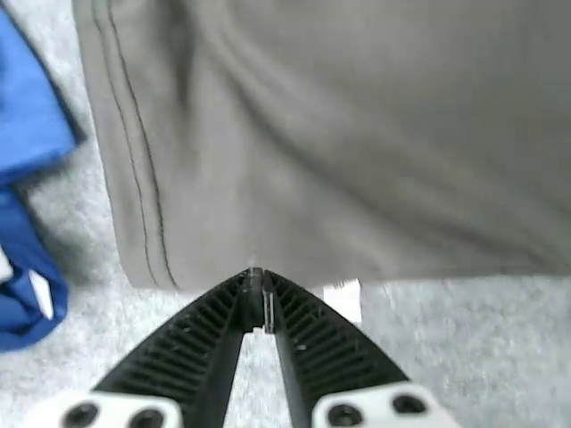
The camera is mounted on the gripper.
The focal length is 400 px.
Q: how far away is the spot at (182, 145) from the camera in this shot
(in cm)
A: 16 cm
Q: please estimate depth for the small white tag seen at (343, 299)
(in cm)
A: 18 cm
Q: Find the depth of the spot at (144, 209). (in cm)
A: 17 cm
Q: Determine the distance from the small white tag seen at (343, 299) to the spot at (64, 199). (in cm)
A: 13 cm
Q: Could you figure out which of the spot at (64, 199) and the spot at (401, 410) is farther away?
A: the spot at (64, 199)
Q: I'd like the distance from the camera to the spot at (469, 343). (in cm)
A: 19 cm
